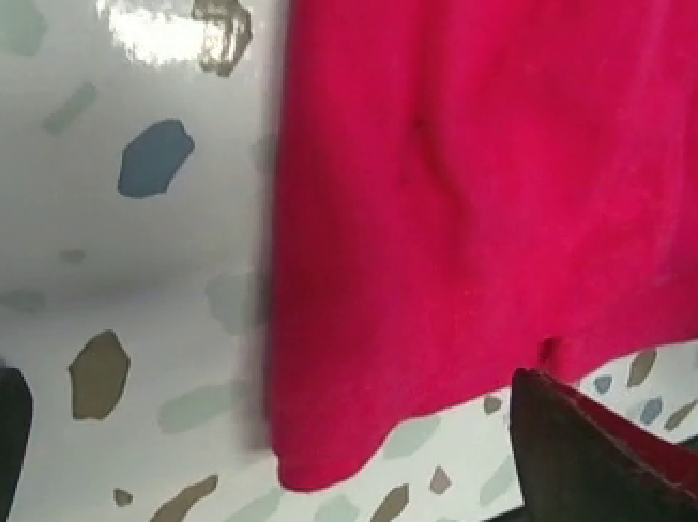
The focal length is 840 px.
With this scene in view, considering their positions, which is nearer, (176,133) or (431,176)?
(176,133)

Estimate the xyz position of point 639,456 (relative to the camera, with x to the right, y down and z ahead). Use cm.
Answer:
(3.5, 2.3, 10.1)

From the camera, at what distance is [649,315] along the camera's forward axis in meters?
0.259

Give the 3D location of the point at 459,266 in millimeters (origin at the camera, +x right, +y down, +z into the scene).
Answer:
(26, 1, 200)

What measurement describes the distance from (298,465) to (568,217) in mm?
92

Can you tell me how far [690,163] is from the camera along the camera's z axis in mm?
235

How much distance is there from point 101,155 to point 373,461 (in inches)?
4.92

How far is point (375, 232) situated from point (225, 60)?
0.163 ft

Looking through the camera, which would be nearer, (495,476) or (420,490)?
(420,490)

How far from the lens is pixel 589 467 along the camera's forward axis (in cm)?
10.9

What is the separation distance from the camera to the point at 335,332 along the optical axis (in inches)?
6.96

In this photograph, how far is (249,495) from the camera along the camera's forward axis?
0.204 meters

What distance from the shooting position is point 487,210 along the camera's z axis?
0.642ft

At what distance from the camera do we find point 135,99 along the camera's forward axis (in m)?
0.138

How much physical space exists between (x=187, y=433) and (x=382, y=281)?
0.054 metres

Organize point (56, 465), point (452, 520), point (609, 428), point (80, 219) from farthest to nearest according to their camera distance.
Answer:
1. point (452, 520)
2. point (56, 465)
3. point (80, 219)
4. point (609, 428)

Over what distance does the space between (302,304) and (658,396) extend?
0.644 ft

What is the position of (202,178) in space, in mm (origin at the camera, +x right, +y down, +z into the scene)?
(-27, -15, 153)

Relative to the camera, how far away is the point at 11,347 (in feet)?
0.479

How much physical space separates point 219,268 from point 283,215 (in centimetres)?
1.7

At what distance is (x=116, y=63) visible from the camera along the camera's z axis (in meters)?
0.133

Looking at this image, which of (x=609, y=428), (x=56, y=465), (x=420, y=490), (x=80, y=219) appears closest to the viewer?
(x=609, y=428)
